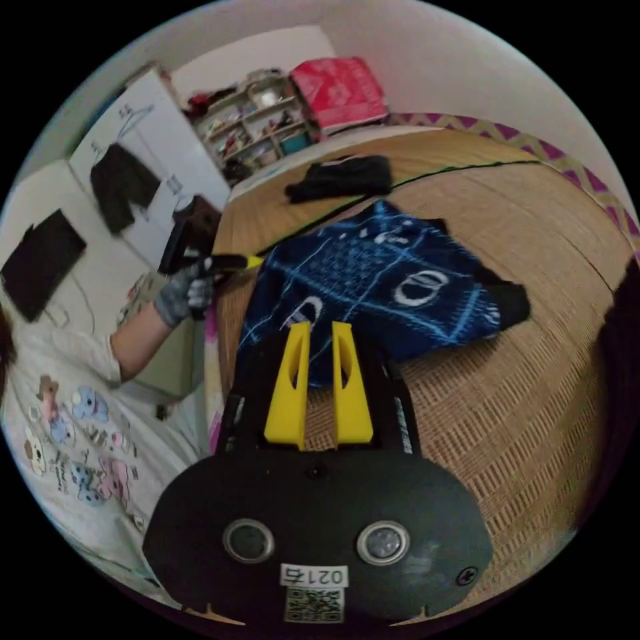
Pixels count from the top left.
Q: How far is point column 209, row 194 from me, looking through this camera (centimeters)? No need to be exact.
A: From the lens, point column 209, row 194 is about 153 centimeters away.
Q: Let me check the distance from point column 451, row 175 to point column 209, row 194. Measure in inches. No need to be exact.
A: Going straight from point column 451, row 175 to point column 209, row 194 covers 86 inches.
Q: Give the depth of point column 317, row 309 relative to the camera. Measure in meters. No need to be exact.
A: The camera sees point column 317, row 309 at a depth of 0.24 meters.
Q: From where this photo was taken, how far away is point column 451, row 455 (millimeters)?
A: The camera is separated from point column 451, row 455 by 126 millimeters.
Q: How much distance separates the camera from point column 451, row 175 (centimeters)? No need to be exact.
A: Point column 451, row 175 appears at a camera distance of 36 centimeters.
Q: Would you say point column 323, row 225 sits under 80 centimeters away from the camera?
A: yes
